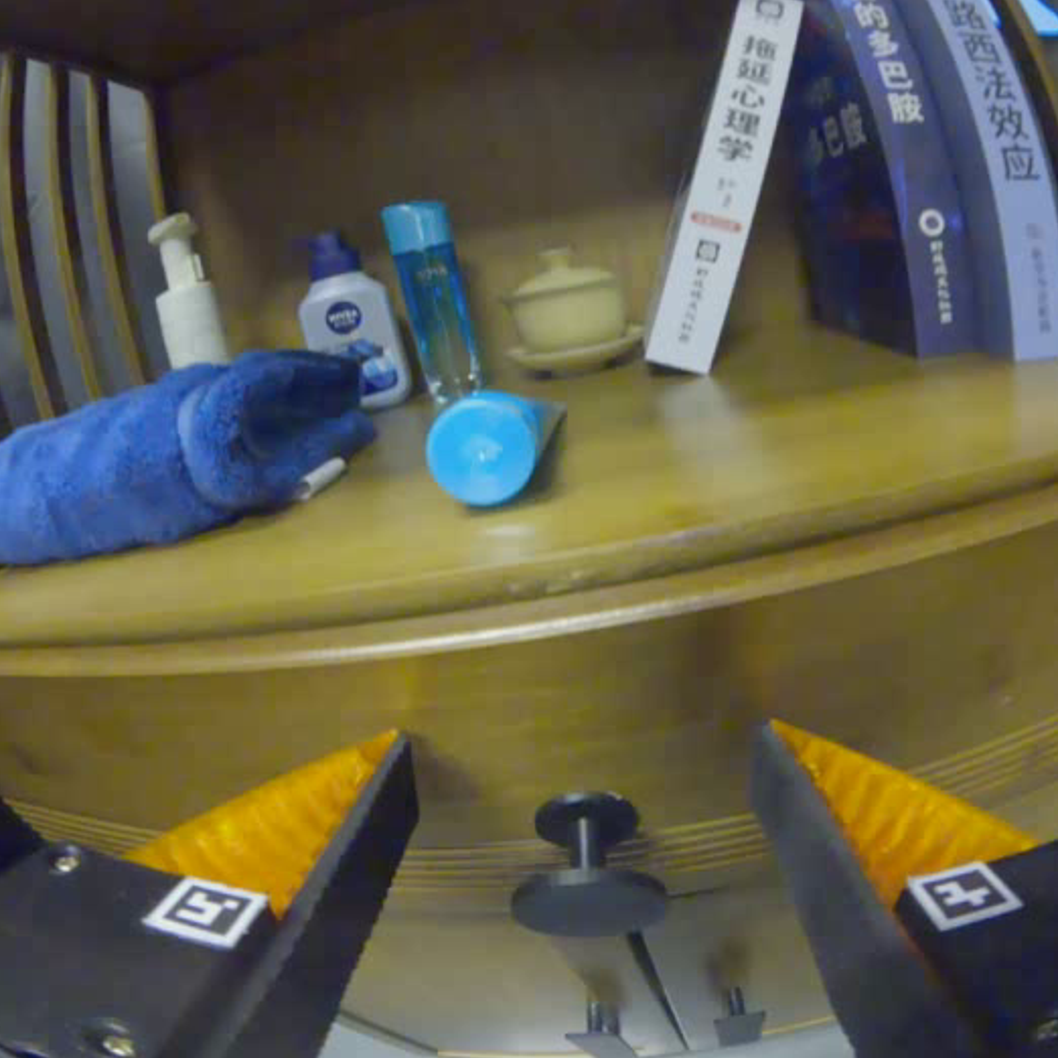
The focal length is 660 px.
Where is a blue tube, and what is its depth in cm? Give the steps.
Position in the image: (495, 446)
Opposite edges: (429, 435), (545, 466)
Span in pixels = √((545 - 429)² + (466 - 435)²) = 120 px
Real span ≈ 3.3 cm
Depth = focal length × real span / span in pixels = 660 × 3.3 / 120 = 18.1 cm
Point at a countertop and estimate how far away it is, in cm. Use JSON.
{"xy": [813, 469], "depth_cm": 17.6}
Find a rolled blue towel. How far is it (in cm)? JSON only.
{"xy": [161, 457], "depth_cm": 19.5}
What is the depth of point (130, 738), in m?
0.150
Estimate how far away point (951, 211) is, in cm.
24.2
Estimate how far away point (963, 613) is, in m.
0.142
